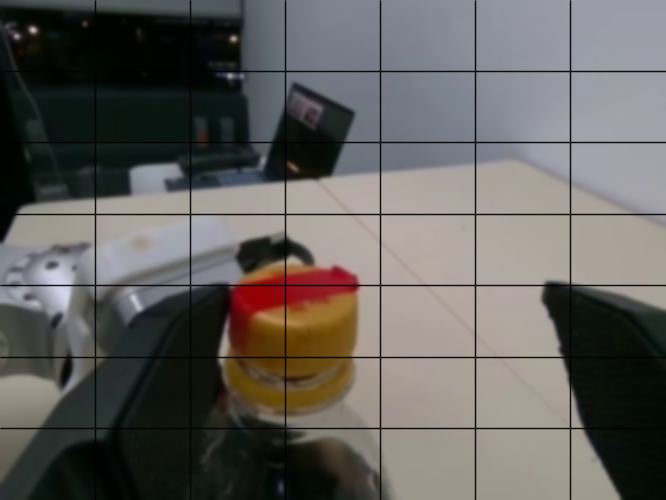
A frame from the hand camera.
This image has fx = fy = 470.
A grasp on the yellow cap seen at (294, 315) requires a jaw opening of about 27 millimeters.
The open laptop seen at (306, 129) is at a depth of 940 millimeters.
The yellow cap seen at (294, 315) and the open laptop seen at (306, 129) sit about 887 millimeters from each other.
